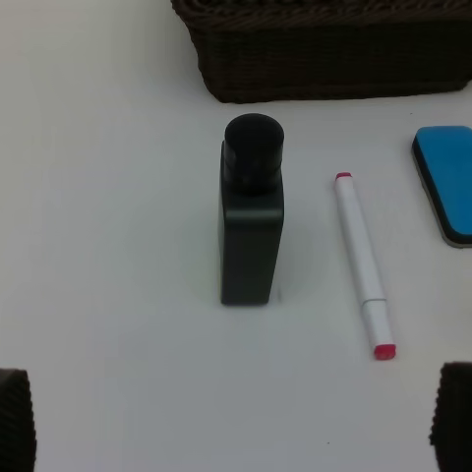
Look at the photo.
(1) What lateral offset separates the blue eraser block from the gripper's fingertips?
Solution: 0.19 m right
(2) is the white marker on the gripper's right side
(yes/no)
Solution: yes
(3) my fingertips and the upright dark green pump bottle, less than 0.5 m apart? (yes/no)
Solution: yes
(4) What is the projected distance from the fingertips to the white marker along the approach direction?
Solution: around 0.28 m
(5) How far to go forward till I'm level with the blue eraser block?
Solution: around 0.34 m
